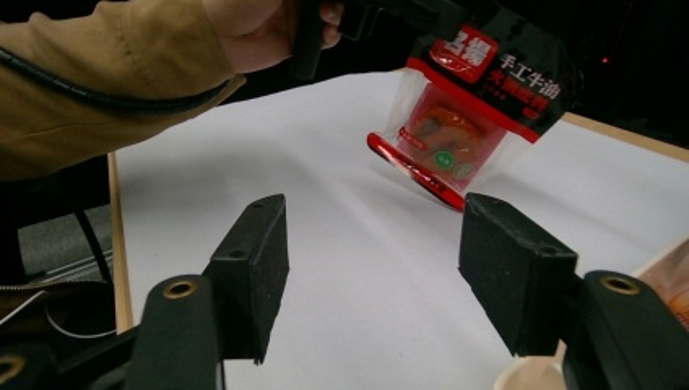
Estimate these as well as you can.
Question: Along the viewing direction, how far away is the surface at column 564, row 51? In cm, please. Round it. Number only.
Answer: 22

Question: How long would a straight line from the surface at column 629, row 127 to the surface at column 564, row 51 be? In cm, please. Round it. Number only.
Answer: 205

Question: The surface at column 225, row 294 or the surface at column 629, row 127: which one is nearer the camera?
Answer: surface at column 225, row 294

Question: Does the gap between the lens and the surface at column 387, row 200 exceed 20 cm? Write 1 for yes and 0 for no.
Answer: 1

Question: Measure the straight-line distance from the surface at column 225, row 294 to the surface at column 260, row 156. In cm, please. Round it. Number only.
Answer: 36

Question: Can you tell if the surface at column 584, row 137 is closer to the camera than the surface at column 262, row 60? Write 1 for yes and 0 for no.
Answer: 0

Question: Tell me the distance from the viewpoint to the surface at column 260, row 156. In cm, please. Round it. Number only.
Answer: 42

